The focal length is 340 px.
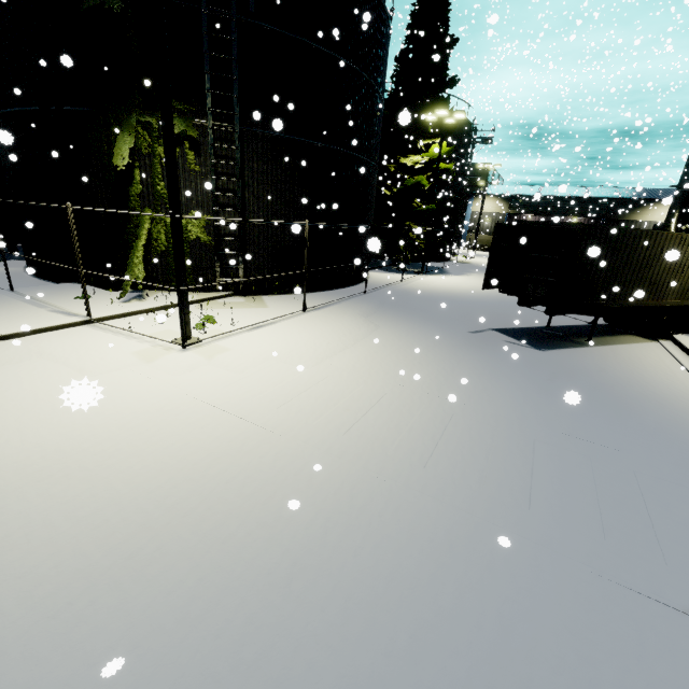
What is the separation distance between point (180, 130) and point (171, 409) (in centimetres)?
1001

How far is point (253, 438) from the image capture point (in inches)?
215

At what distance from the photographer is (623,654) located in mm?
3002

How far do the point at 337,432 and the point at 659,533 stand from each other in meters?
4.40

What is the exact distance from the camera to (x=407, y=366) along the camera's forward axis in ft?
28.7

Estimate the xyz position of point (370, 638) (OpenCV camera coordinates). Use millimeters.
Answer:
(228, 2546, 2979)

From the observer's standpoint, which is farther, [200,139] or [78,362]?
[200,139]

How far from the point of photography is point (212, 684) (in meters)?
2.62

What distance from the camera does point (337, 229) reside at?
16016 mm

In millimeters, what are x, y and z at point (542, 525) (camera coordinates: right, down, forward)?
(2437, 2238, 4250)

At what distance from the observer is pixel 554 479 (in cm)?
508

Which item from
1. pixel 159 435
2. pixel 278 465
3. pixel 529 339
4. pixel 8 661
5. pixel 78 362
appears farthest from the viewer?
pixel 529 339

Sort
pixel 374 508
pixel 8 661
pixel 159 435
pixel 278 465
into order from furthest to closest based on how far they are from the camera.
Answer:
1. pixel 159 435
2. pixel 278 465
3. pixel 374 508
4. pixel 8 661

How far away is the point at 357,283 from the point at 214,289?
799cm

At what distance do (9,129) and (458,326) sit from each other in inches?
710

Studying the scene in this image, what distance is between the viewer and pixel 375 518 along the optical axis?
13.7 feet

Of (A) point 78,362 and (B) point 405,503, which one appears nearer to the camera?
(B) point 405,503

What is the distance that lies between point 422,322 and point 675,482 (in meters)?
8.43

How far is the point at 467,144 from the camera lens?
31844 millimetres

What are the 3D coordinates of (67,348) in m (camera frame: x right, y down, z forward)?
(-6.48, 0.09, 8.05)

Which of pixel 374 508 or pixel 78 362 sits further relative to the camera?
pixel 78 362

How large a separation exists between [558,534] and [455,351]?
6307 mm

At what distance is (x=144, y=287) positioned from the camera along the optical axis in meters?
13.3
